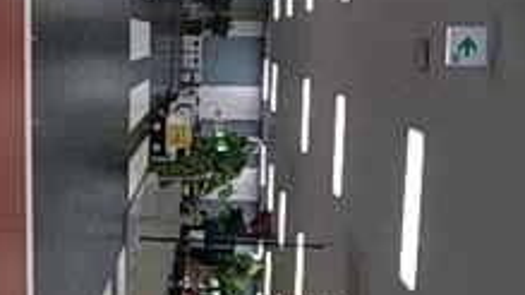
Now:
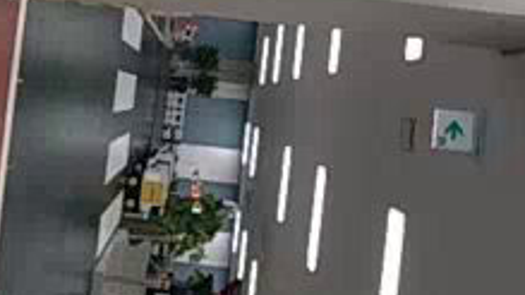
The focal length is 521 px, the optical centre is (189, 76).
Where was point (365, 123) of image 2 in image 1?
[381, 48]
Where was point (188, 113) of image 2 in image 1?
[205, 55]
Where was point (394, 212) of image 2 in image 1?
[413, 133]
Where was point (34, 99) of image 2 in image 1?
[51, 55]
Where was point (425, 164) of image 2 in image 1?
[440, 83]
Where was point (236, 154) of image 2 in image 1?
[256, 91]
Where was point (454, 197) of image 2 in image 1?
[471, 113]
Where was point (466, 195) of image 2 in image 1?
[482, 109]
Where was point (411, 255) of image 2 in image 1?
[431, 172]
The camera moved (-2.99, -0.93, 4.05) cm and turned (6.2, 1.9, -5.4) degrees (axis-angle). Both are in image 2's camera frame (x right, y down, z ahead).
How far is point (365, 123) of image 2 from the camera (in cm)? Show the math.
Same point in image 1: (381, 48)
Lens distortion: small
Corrected for the turn = (381, 48) rotated by (-6.2, -1.9, 5.4) degrees = (361, 122)
Disparity in x = 361 − 365 = -4 px, too small to triangulate
Depth ≈ 499.0 cm
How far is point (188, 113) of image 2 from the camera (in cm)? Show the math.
Same point in image 1: (205, 55)
Lens distortion: small
Corrected for the turn = (205, 55) rotated by (-6.2, -1.9, 5.4) degrees = (187, 112)
Disparity in x = 187 − 188 = -1 px, too small to triangulate
Depth ≈ 1213.9 cm
